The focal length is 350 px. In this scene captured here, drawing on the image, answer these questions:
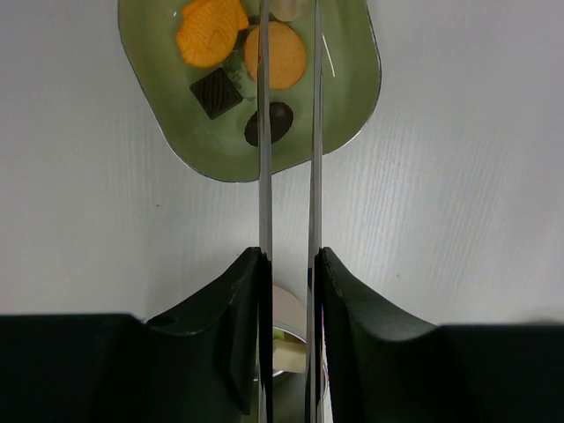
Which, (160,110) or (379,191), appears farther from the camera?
(379,191)

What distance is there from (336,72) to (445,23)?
0.288 feet

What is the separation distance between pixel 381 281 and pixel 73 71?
286 millimetres

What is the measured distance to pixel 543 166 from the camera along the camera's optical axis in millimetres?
282

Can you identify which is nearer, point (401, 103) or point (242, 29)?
point (242, 29)

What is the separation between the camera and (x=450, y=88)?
0.840ft

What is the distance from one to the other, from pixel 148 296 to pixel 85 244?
2.56 inches

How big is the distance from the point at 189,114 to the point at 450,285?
0.871 feet

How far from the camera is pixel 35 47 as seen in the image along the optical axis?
22.5 cm

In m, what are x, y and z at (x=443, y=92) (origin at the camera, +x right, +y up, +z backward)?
(0.118, 0.090, -0.257)

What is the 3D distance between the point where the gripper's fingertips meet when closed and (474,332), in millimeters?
118

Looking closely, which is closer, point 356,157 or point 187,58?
point 187,58

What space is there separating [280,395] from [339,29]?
29.3 cm

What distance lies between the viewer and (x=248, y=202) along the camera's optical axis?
0.888 feet

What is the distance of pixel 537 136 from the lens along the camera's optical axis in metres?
0.273

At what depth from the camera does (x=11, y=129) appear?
23.9 cm

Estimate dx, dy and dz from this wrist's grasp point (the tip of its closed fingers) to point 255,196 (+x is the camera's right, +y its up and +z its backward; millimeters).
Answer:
(-25, 31, -120)

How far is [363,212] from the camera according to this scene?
0.282 m

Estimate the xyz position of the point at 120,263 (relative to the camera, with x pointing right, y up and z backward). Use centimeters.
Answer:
(-13.5, -4.2, -27.8)

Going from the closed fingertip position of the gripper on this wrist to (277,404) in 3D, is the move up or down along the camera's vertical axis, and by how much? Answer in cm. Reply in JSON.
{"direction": "down", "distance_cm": 14.7}

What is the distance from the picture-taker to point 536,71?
0.844 feet

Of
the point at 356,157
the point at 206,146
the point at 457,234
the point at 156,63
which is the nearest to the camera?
the point at 156,63

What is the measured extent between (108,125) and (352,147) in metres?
0.178

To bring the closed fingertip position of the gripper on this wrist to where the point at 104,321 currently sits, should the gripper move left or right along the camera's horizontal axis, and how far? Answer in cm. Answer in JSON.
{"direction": "left", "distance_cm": 1.9}

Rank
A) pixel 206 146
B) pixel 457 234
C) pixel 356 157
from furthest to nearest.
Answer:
1. pixel 457 234
2. pixel 356 157
3. pixel 206 146

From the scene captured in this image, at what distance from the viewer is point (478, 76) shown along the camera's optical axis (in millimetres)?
255

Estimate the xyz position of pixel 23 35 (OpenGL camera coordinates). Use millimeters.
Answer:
(-171, 115, -222)
